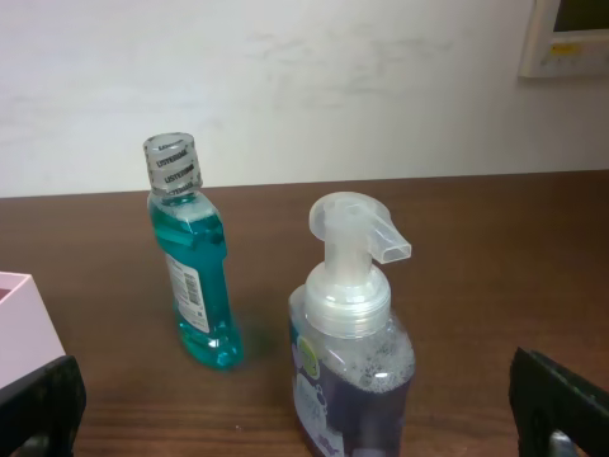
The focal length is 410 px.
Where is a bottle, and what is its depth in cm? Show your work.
Pixel: (353, 351)
Edge pixels: (291, 327), (399, 323)
Span in the image = √((399 − 291)² + (327 − 323)²) = 108 px
Physical span ≈ 5.2 cm
Distance from the camera = focal length × physical span / span in the image = 410 × 5.2 / 108 = 19.7 cm
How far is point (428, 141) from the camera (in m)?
0.594
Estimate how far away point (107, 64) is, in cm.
54.2
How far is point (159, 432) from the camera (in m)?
0.271
